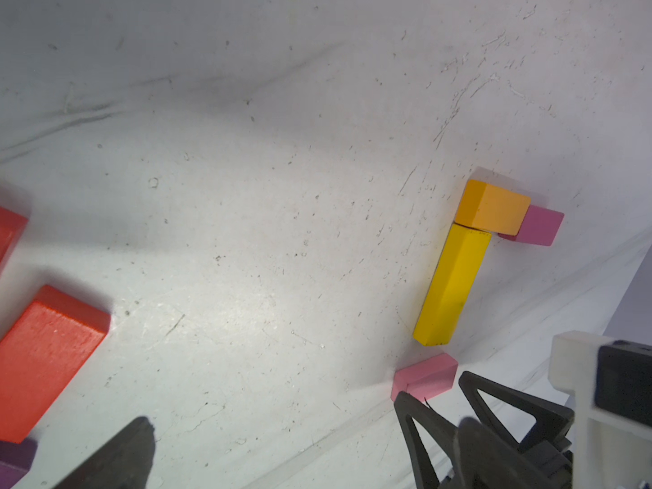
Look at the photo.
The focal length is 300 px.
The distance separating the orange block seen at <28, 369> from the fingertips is 11 cm.
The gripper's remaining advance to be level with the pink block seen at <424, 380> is 12 cm.
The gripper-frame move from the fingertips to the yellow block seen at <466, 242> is 11 cm right, 0 cm up and 14 cm forward.
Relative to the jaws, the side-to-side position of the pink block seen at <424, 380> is 10 cm right.
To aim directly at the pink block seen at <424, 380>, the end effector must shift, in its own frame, down.
